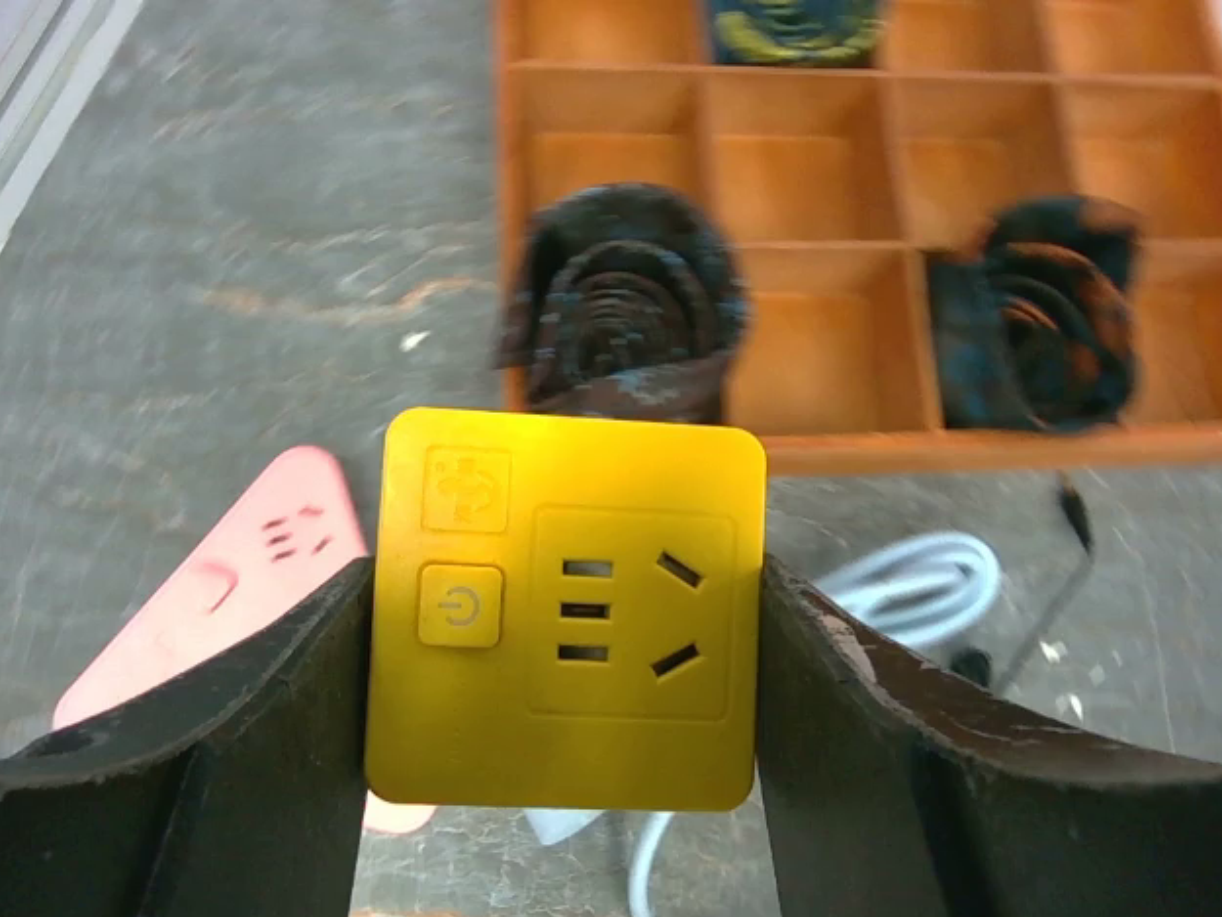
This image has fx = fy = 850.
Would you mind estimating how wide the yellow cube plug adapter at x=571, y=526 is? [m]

0.056 meters

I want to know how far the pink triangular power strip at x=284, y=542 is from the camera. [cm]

31.8 centimeters

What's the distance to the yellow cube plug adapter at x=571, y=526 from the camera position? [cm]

12.4 centimeters

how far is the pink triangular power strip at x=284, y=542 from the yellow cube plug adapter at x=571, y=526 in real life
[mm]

224 millimeters

